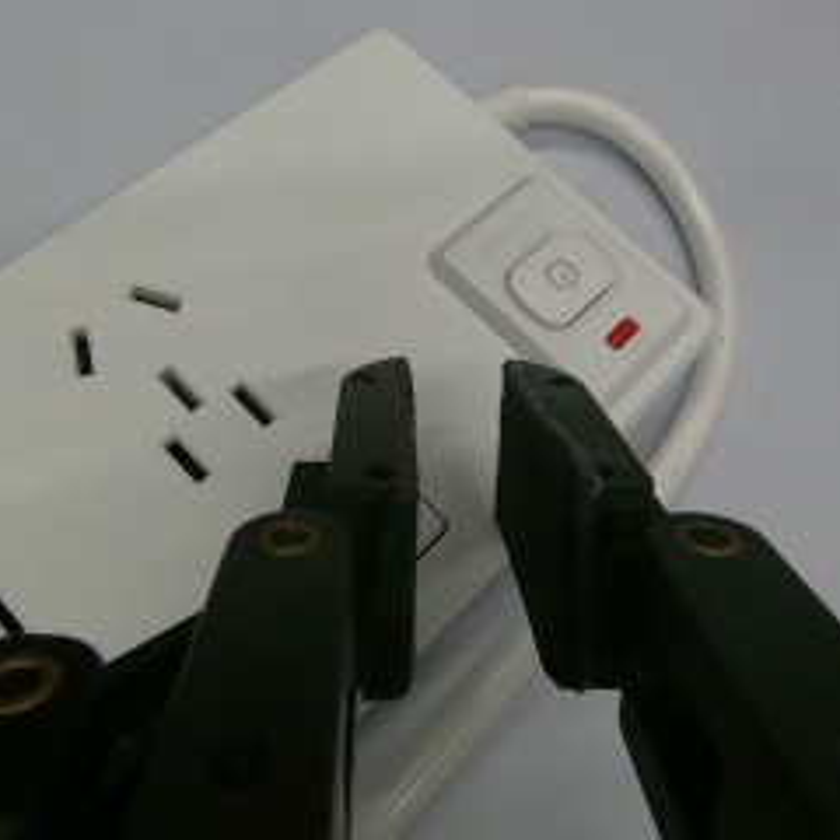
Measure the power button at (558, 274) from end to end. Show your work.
Physical size ≈ 1.4 cm
Edge pixels: (532, 248), (591, 307)
Apparent size = √((591 - 532)² + (307 - 248)²) = 83 px
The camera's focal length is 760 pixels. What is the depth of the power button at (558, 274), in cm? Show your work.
Distance = focal length × physical size / apparent size = 760 × 1.4 / 83 = 12.8 cm
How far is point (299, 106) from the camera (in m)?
0.135
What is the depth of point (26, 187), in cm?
15.0
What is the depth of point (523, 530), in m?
0.089
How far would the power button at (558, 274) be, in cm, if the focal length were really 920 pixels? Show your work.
Distance = focal length × physical size / apparent size = 920 × 1.4 / 83 = 15.5 cm
